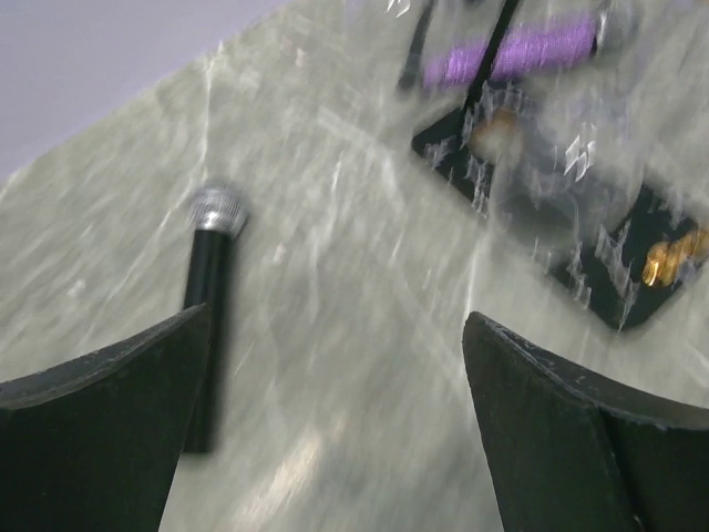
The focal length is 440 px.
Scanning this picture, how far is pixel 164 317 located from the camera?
0.376m

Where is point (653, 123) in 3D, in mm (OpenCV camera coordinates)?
(303, -147, 433)

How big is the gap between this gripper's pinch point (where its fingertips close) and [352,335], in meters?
0.216

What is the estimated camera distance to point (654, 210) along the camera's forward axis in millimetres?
382

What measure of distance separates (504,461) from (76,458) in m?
0.095

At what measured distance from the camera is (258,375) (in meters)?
0.352

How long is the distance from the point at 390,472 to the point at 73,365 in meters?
0.273

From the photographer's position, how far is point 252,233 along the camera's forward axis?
406 mm

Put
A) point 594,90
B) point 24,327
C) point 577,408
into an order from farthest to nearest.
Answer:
point 594,90
point 24,327
point 577,408

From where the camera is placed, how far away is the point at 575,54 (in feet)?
1.506

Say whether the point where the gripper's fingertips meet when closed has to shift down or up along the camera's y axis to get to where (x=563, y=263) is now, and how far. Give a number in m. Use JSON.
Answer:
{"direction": "up", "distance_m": 0.022}

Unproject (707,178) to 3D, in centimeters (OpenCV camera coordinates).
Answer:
(33.3, -8.4, 40.4)

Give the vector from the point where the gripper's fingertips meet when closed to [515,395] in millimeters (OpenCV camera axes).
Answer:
(44, 12, -48)

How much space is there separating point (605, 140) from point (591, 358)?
0.226 metres

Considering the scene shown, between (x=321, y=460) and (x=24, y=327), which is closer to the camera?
(x=321, y=460)

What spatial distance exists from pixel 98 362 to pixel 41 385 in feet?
0.045

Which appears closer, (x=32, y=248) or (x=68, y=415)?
(x=68, y=415)

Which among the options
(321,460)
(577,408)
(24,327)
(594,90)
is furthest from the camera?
(594,90)

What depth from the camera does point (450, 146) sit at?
1.353 ft

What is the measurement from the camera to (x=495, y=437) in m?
0.115

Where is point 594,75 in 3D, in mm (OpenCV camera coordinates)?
(260, -208, 463)

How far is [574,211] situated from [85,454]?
15.47 inches

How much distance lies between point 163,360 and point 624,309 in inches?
13.90

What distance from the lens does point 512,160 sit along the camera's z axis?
401 millimetres

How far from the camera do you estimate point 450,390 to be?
1.114 feet

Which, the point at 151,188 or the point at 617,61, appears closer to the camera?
the point at 151,188

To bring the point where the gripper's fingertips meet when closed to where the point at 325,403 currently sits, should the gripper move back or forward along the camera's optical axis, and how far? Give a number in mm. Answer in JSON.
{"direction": "forward", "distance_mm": 191}
